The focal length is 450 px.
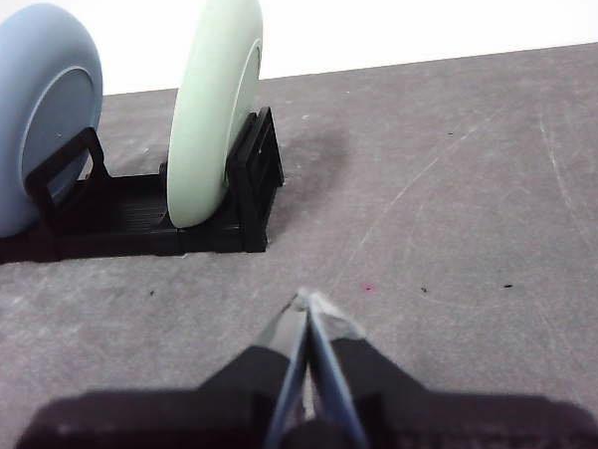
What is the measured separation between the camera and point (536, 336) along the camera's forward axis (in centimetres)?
25.6

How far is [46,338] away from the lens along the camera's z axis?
312mm

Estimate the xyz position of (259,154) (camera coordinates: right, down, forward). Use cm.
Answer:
(-3.3, -5.7, 36.6)

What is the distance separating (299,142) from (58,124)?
250mm

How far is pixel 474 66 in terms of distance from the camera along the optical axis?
66.0cm

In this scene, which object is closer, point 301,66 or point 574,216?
point 574,216

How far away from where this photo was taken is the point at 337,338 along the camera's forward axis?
3.93 inches

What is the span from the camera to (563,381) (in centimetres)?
23.1

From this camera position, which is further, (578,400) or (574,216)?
(574,216)

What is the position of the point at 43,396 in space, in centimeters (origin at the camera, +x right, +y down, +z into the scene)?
(-15.1, 10.2, 27.2)

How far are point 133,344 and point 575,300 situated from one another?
279 mm

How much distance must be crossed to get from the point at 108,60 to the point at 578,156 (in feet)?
2.376

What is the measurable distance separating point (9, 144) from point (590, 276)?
1.313ft

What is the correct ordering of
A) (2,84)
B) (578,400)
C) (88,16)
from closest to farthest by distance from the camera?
1. (578,400)
2. (2,84)
3. (88,16)

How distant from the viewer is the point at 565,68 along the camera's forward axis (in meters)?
0.601

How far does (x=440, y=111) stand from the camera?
1.778 feet

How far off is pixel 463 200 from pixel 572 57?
42.0cm

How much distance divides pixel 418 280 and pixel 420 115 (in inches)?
11.63

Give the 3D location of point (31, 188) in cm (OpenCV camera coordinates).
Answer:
(-20.9, -2.8, 35.6)

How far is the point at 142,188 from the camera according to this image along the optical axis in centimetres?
46.0

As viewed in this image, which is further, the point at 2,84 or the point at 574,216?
the point at 574,216

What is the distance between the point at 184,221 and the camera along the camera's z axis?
13.05 inches

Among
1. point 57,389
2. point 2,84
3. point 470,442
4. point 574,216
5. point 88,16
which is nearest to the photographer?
point 470,442
